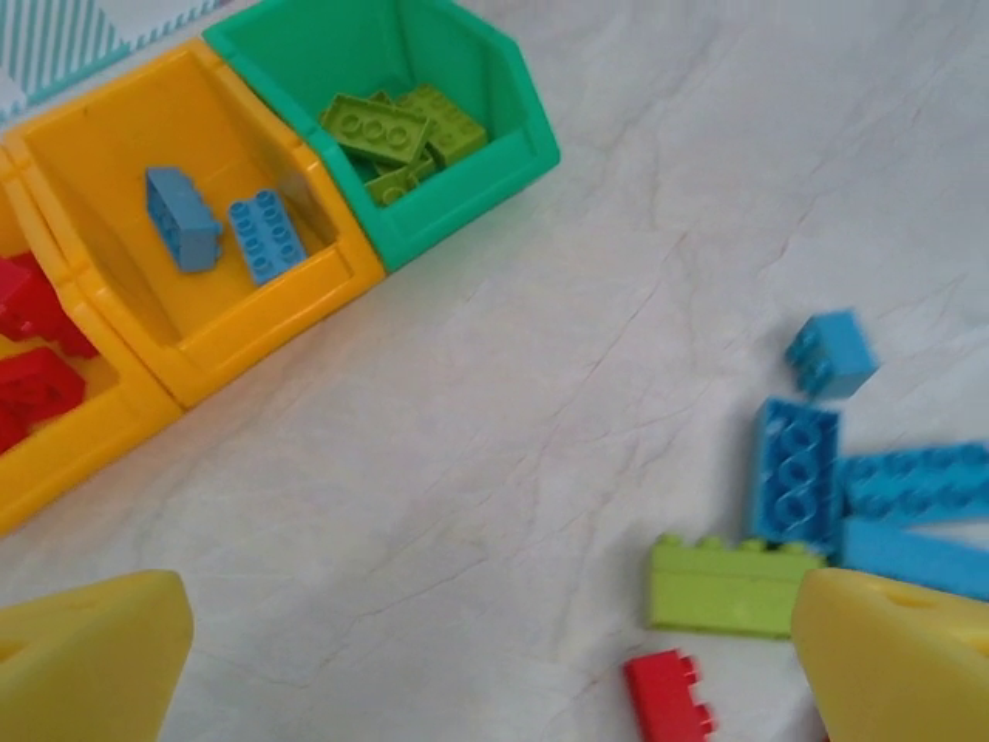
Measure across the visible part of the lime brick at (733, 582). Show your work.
Physical span ≈ 3.2 cm
Opposite edges: (729, 633), (736, 547)
Span in pixels = sqrt((736 - 729)^2 + (633 - 547)^2) = 86 px
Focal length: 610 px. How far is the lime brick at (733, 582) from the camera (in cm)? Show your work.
Depth = focal length * physical span / span in pixels = 610 * 3.2 / 86 = 22.7 cm
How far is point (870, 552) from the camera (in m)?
0.229
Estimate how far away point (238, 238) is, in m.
0.347
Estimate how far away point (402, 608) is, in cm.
26.6
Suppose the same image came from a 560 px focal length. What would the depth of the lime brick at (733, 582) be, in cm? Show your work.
Depth = focal length * physical span / span in pixels = 560 * 3.2 / 86 = 20.8 cm
